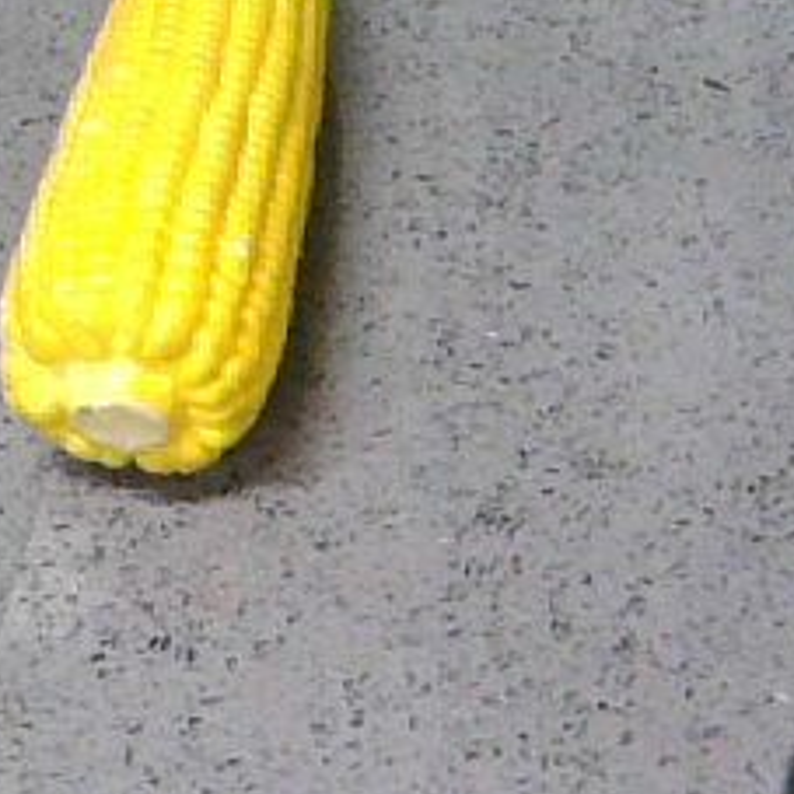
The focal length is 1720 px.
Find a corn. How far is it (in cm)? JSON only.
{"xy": [155, 267], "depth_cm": 29.8}
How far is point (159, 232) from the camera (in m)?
0.302
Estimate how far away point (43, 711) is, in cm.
29.5
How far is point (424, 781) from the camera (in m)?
0.283
